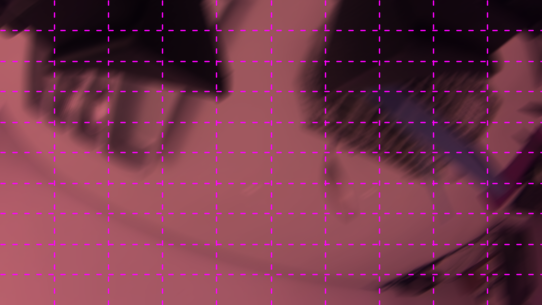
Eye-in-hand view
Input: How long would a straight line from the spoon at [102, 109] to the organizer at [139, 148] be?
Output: 9.2 cm
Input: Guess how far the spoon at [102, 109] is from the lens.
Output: 29.9 cm
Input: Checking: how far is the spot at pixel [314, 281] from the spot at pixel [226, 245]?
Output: 35.1 cm
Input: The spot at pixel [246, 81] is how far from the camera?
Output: 30.9 cm
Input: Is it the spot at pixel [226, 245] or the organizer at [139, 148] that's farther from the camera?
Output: the spot at pixel [226, 245]
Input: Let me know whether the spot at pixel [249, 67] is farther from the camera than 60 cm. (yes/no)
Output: no
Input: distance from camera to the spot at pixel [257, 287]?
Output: 58.3 cm
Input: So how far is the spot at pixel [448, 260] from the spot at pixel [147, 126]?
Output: 120.9 cm
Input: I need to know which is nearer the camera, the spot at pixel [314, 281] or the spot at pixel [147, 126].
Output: the spot at pixel [147, 126]
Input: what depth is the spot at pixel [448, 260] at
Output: 76.9 cm
